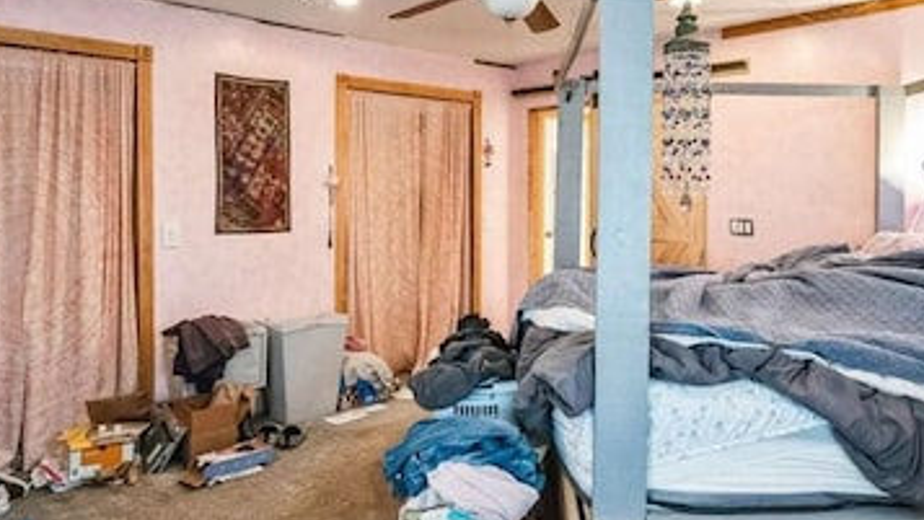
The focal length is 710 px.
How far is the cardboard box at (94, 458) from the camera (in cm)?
317.4
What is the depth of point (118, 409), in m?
3.445
